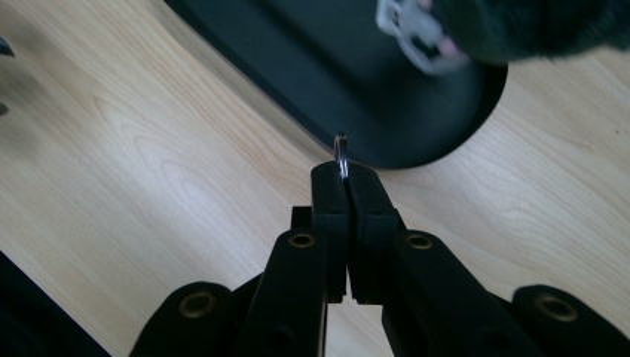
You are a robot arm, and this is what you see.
Question: Can you tell how far the spot at (x=485, y=200) is from the camera?
(1) 3.1 inches (2) 1.7 inches (3) 9.6 inches (4) 5.4 inches
Answer: 3

Question: Tell me how far into the scene the spot at (x=170, y=220) sits, measured from the camera.
(1) 19.9 inches (2) 9.9 inches
Answer: 2

Question: Is the spot at (x=231, y=286) more than 4.2 inches from where the picture was taken?
(1) No (2) Yes
Answer: 2

